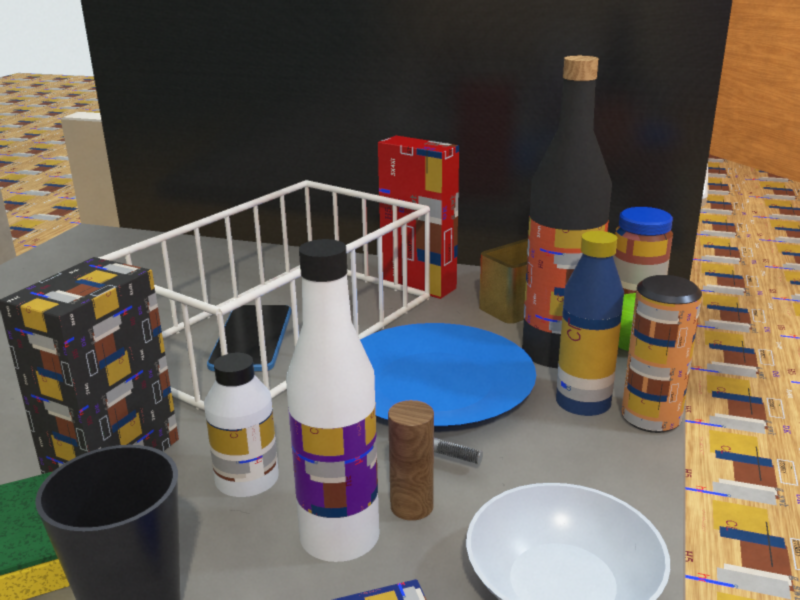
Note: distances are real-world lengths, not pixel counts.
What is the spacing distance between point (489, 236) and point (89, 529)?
79.7 cm

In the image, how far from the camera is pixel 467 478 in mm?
666

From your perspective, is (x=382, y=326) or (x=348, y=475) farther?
(x=382, y=326)

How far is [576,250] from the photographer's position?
2.522 ft

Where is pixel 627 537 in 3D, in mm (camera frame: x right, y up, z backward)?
(161, -168, -572)

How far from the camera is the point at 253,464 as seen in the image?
0.638 metres

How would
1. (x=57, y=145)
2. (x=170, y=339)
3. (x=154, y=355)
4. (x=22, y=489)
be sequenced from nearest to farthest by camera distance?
(x=22, y=489) < (x=154, y=355) < (x=170, y=339) < (x=57, y=145)

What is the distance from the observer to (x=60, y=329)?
0.579 metres

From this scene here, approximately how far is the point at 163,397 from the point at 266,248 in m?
0.472

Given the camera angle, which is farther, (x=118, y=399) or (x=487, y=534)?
(x=118, y=399)

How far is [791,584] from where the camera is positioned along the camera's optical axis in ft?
4.448

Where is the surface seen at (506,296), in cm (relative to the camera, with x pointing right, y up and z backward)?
(11.9, 0.4, -90.5)

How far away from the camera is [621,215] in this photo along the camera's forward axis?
2.891 ft

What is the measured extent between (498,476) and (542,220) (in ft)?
0.822

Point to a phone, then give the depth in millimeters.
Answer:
[248, 336], 880 millimeters

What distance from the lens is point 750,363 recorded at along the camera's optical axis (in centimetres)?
201.9

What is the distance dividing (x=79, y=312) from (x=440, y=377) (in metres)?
0.354

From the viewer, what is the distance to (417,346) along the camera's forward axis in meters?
0.855
